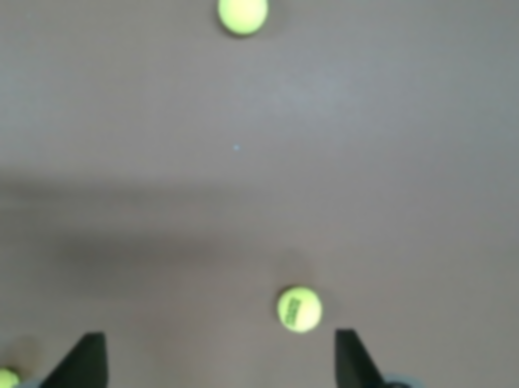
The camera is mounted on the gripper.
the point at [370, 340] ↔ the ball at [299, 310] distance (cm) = 16.8
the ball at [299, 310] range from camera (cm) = 59.1
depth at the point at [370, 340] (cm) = 66.8
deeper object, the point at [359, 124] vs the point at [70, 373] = point at [359, 124]
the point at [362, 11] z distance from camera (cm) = 58.2
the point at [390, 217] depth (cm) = 63.4
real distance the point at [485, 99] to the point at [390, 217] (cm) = 23.2
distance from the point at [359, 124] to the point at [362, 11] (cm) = 16.7
